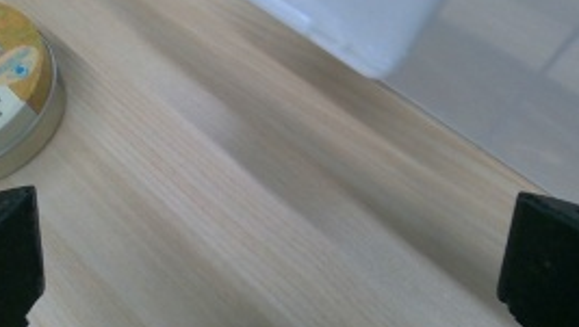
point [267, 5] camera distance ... 132 mm
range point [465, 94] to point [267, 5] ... 91 mm
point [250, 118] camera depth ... 176 mm
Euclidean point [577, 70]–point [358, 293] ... 122 mm
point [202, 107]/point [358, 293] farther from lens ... point [202, 107]
